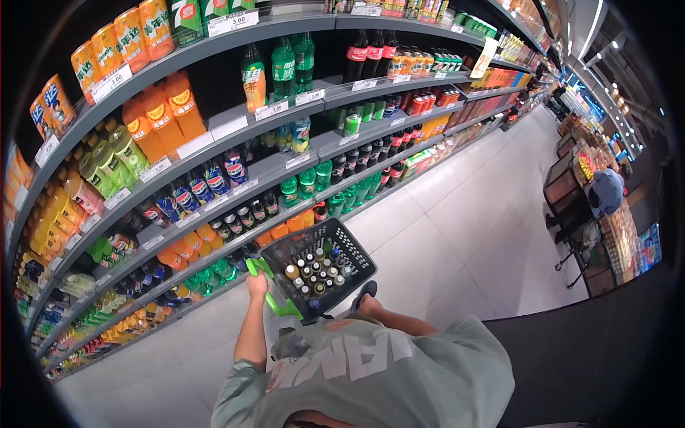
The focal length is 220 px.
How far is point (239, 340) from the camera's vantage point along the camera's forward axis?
0.44 m

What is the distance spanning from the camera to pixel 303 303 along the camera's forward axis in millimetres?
1236

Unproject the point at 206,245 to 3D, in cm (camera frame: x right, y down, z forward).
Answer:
(-64.7, 15.7, 90.9)

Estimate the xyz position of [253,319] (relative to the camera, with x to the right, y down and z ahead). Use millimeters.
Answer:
(-235, 281, 503)

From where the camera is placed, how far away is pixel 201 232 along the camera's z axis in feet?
2.63

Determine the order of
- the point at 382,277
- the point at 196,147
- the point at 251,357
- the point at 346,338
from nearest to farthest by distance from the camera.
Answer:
the point at 346,338, the point at 251,357, the point at 196,147, the point at 382,277

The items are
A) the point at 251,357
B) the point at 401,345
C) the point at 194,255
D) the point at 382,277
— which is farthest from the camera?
the point at 382,277

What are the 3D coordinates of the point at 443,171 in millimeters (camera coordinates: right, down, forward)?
(1099, -454, 2146)

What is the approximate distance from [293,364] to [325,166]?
882 millimetres

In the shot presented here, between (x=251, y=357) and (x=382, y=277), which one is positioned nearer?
(x=251, y=357)

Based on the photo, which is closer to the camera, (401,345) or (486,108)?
(401,345)

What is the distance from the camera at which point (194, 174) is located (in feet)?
1.83

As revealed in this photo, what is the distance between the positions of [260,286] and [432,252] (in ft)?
4.79

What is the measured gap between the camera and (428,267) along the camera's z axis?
1.63m

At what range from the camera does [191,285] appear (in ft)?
3.41

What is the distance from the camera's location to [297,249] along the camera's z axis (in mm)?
1222

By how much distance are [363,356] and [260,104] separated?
0.61 metres

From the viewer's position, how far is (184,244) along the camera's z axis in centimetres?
76.8

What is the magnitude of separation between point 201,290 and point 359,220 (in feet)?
4.27

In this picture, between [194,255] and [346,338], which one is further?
[194,255]

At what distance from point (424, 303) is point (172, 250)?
1654 mm

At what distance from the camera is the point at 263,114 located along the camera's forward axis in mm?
533

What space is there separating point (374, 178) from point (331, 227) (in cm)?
48.2
